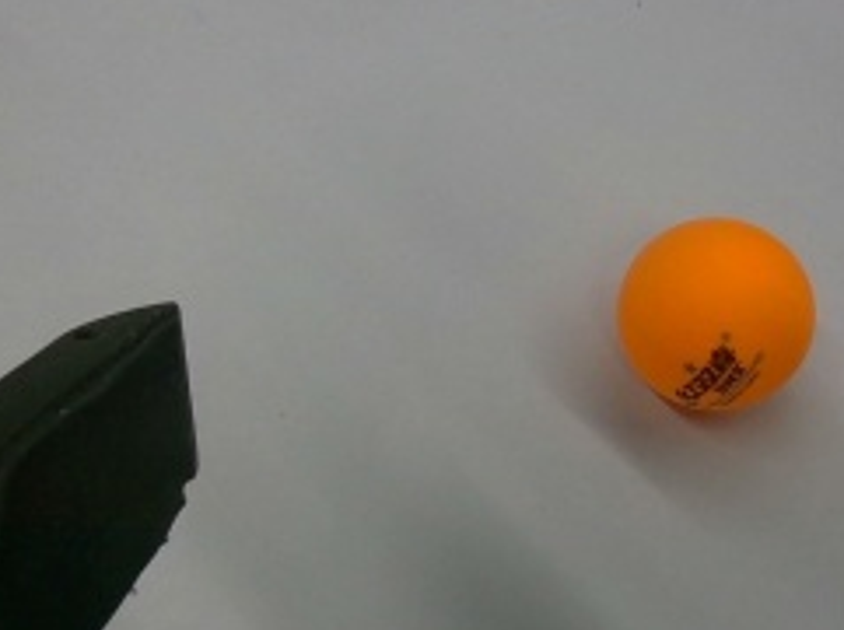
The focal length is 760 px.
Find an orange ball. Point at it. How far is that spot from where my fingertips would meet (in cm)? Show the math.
Where the fingertips would meet: pixel (552, 327), depth ≈ 11.2 cm
Orange ball: pixel (716, 316), depth ≈ 14.2 cm
Forward = object depth − fingertip depth = 14.2 − 11.2 = 3.0 cm
Right of the fingertips ≈ 3.3 cm
Down from the fingertips ≈ 0.0 cm
Straight-line distance = √(forward² + right² + down²) = √(3.0² + 3.3² + 0.0²) = 4.5 cm
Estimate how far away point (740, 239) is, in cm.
14.9
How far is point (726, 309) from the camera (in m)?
0.14
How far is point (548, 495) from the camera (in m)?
0.16
